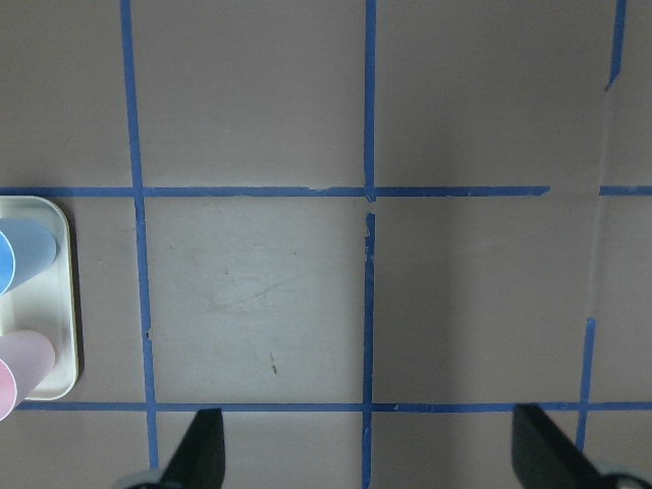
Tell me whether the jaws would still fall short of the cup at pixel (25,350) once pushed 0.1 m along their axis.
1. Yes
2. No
1.
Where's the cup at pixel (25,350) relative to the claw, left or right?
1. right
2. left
2.
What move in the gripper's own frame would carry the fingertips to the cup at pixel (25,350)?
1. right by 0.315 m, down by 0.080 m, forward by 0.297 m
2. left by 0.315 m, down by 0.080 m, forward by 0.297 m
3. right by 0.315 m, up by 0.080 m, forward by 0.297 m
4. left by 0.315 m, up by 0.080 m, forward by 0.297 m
2.
